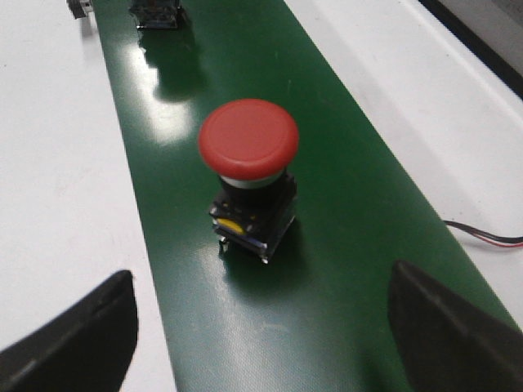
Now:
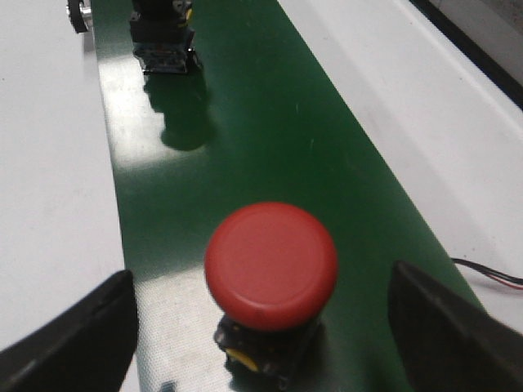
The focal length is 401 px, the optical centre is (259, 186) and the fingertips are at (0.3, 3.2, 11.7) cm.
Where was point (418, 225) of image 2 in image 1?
[411, 192]
